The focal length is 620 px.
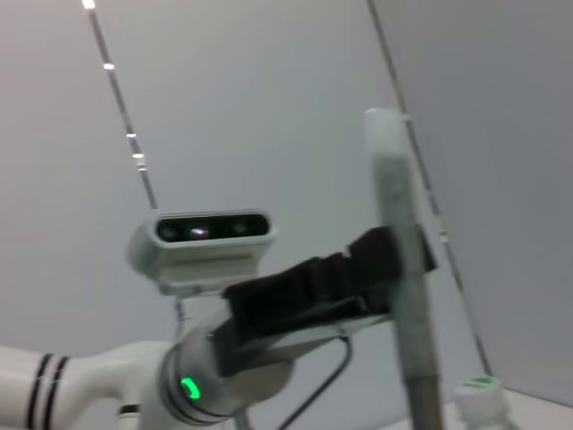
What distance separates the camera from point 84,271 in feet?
2.69

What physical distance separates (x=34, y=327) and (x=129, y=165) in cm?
24.1

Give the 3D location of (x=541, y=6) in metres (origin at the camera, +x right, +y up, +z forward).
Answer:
(0.259, 0.212, 0.636)

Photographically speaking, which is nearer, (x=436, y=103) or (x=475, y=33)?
(x=475, y=33)

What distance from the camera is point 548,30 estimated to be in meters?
0.64

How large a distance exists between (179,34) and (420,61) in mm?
339

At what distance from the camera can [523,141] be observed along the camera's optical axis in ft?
2.35

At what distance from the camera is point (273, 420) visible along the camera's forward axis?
34.33 inches

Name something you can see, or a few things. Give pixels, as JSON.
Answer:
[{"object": "knife", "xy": [405, 278]}]

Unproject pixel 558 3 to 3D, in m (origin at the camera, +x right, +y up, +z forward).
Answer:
(0.267, 0.207, 0.614)

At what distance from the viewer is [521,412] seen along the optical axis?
802 mm

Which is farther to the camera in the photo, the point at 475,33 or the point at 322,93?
the point at 322,93

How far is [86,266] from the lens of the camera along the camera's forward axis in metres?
0.82

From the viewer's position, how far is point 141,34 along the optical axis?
0.87 m

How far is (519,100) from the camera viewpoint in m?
0.70

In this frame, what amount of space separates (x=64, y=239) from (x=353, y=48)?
1.626 ft

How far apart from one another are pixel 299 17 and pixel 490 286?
0.48m
